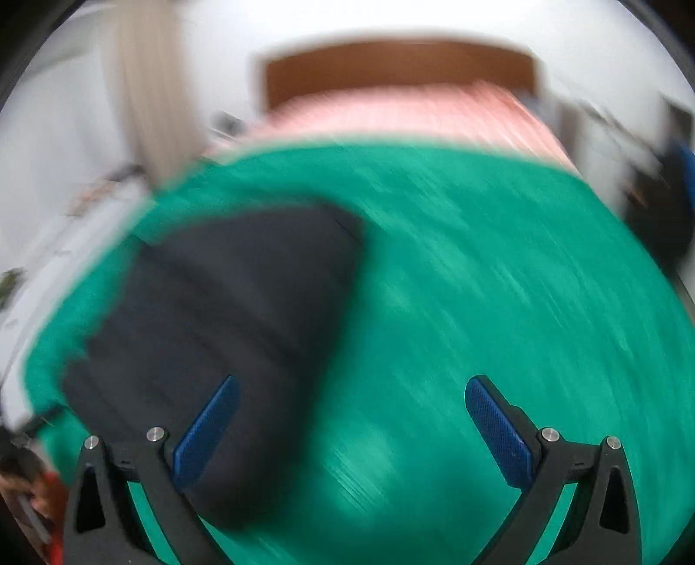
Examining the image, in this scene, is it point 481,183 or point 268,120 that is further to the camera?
point 268,120

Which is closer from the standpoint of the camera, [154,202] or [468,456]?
[468,456]

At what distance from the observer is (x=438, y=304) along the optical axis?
0.284 metres

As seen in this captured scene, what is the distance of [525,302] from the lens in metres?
0.270

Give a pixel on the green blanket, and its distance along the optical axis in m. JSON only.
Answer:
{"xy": [499, 305], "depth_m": 0.273}

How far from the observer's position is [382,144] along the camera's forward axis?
0.703 meters

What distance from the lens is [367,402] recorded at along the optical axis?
0.220 metres

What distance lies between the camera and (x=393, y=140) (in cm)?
73.1

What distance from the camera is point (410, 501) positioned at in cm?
15.7

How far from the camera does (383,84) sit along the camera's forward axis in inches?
47.93

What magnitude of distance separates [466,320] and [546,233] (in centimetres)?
26.0

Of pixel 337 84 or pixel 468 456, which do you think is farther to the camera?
pixel 337 84

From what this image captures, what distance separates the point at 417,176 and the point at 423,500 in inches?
21.95

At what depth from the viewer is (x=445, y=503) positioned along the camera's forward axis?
0.151 metres

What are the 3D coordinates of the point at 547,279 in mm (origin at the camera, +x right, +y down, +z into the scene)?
(266, -21, 287)

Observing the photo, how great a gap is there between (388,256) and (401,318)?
101 millimetres

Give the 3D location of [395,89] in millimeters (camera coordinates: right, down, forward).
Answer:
(266, -1170, 1180)

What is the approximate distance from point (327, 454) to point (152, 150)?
2170 mm

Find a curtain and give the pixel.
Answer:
(143, 87)
